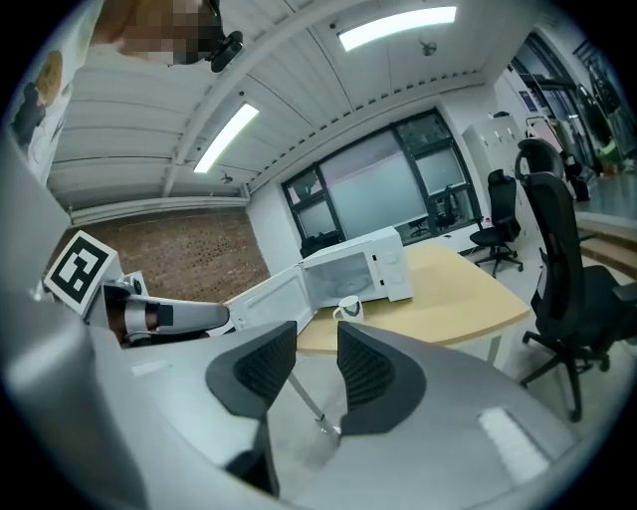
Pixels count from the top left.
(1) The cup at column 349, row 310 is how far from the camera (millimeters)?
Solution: Estimated at 471 millimeters.
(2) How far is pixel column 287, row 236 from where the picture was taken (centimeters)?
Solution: 325.8 centimeters from the camera.
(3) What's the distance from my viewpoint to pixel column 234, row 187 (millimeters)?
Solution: Its depth is about 3105 millimeters.
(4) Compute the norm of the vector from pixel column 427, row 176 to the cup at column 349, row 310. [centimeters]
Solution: Around 284.6 centimeters.
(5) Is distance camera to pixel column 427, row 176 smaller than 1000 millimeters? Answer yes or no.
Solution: No.
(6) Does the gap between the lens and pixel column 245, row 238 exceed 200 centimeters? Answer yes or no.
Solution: Yes.
